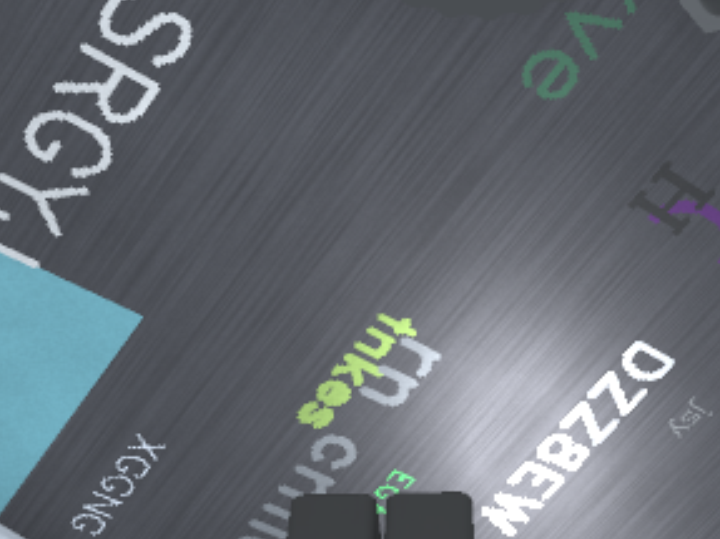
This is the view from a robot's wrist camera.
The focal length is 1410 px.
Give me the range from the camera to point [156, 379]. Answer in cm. roughly 25.6 centimetres
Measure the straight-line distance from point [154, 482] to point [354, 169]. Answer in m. roughly 0.076 metres
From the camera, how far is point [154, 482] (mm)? roughly 269 millimetres
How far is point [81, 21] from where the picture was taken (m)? roughly 0.218 metres
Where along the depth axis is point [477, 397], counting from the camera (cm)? roughly 26.4 centimetres
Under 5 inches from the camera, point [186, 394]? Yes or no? no
